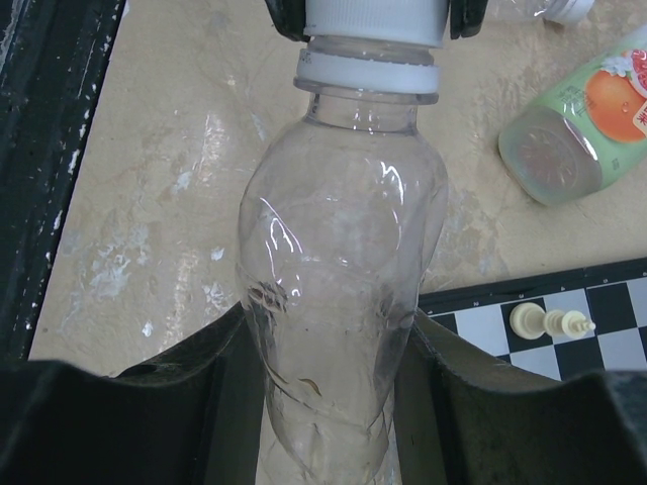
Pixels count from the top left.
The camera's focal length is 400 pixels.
1. Taking 10 cm as the threshold, is the cap seen at (376, 18) beyond it from the camera?
no
2. Between point (483, 30) and the cap seen at (376, 18), how far is it in cm? Just the number.
32.9
3. Which is further off, point (483, 30) or point (209, 365)?
point (483, 30)
4. Point (209, 64) is how far from the camera in cm? Just the number.
30.5
